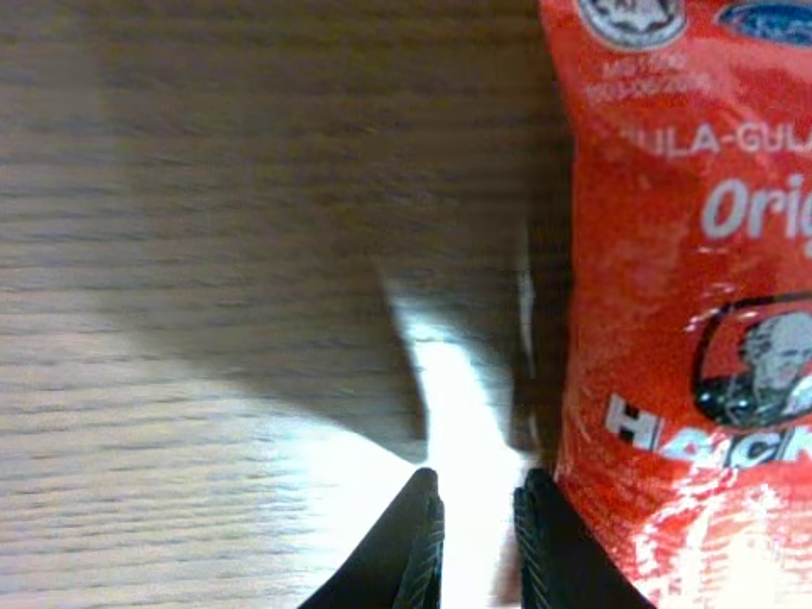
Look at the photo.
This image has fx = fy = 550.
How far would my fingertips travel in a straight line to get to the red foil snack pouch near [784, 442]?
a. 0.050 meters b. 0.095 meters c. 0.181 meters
a
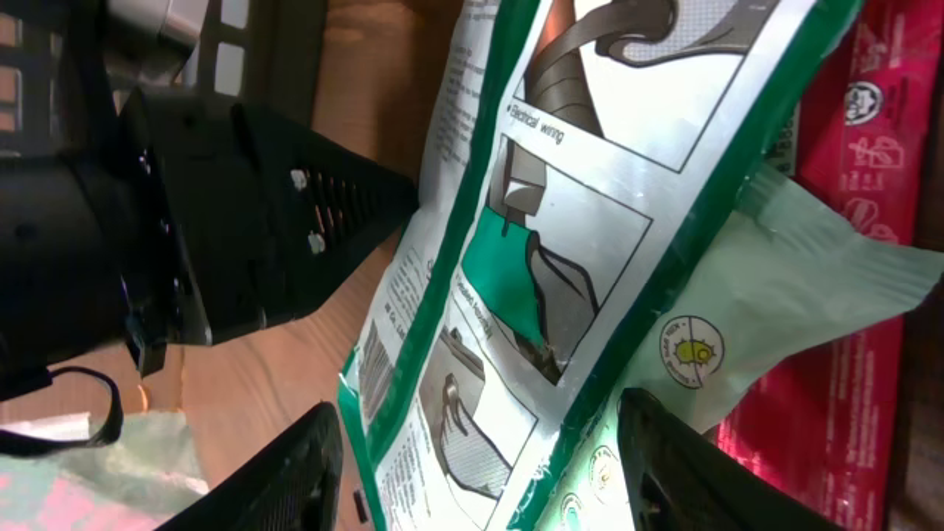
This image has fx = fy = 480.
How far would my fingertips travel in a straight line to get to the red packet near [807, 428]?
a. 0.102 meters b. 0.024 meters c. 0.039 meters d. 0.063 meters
d
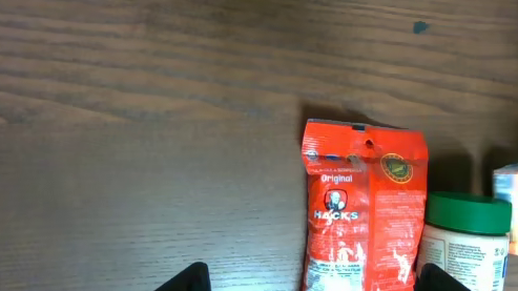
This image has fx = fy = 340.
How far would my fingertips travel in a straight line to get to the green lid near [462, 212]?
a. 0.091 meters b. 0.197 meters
b
